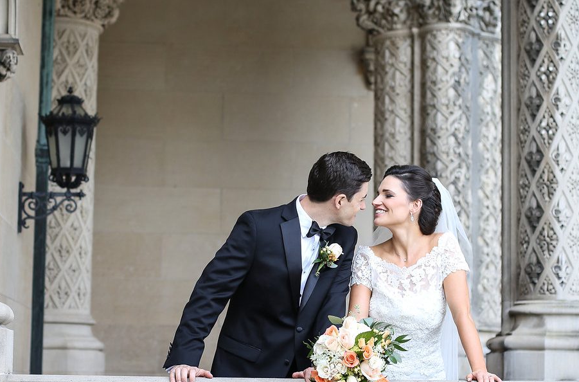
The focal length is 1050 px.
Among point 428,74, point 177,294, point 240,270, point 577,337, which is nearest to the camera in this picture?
point 240,270

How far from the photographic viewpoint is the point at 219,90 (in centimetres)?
1330

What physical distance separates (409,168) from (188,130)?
7.96m

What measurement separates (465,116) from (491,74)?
85 cm

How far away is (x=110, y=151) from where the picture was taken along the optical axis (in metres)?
13.0

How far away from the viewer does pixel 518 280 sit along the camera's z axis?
7212 millimetres

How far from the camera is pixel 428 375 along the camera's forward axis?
5.43 meters

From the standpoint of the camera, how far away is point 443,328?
18.3 feet

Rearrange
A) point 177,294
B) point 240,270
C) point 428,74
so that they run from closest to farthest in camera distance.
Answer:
1. point 240,270
2. point 428,74
3. point 177,294

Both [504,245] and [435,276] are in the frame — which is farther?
[504,245]

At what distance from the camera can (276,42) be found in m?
13.5

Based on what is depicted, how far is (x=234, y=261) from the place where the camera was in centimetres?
493

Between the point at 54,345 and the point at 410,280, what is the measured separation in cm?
585

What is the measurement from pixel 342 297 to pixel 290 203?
0.52 metres

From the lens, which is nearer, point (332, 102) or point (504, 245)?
point (504, 245)

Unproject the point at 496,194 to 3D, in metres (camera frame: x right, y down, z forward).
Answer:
(2.23, 0.04, 11.29)

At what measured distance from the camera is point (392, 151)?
11.0 meters

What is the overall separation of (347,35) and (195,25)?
78.2 inches

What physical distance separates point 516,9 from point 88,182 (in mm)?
5204

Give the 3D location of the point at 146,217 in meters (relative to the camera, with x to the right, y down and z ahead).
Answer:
(-1.76, 0.32, 12.91)

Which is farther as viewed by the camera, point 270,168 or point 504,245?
point 270,168

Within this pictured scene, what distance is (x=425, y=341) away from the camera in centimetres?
544

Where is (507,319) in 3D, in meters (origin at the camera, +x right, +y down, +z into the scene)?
(1.50, 0.88, 7.21)
